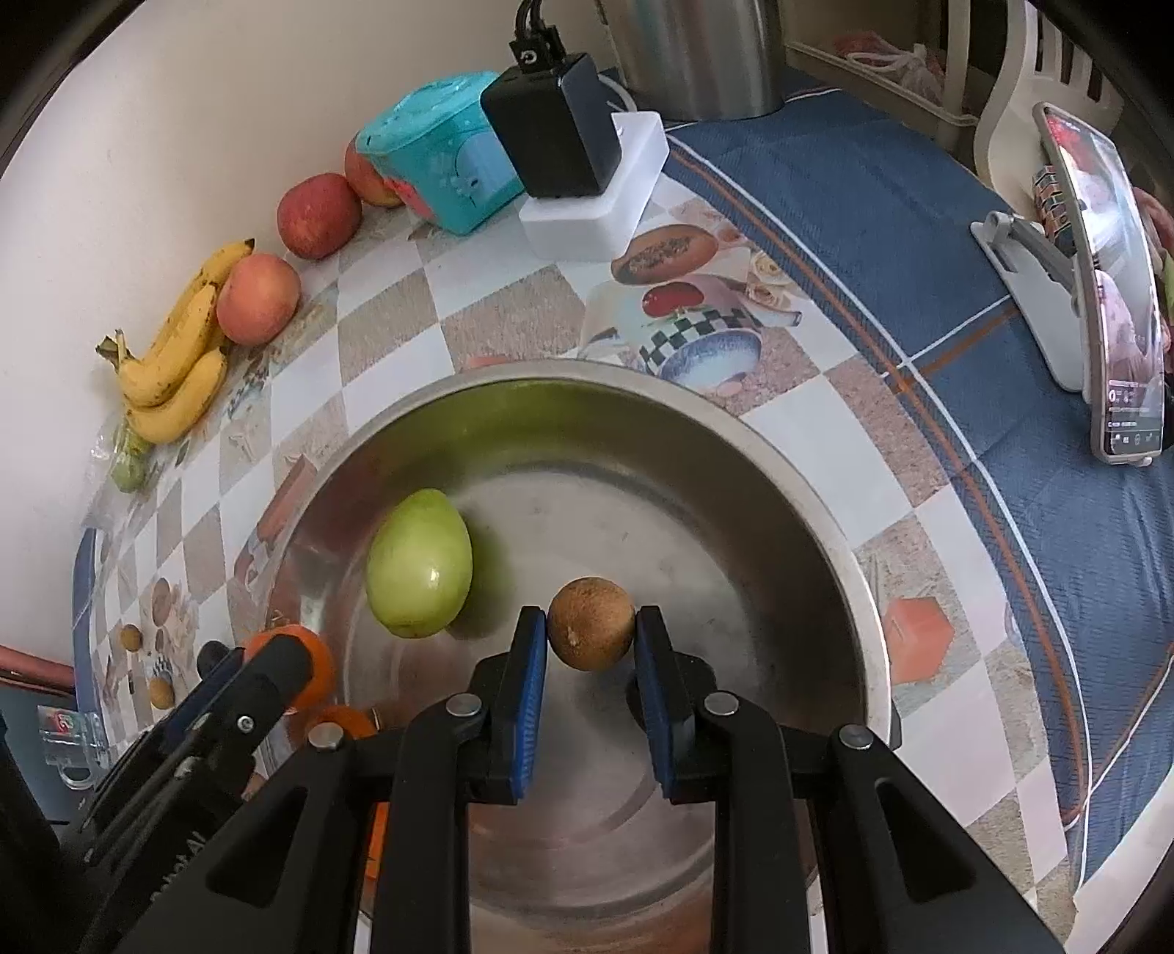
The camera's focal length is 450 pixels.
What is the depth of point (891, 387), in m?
0.139
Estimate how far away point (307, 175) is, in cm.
26.5
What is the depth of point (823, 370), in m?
0.148
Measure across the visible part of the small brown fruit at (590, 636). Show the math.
Real size ≈ 2.6 cm
Endpoints: (590, 577), (590, 672)
Size in pixels = 672 - 577 = 95 px
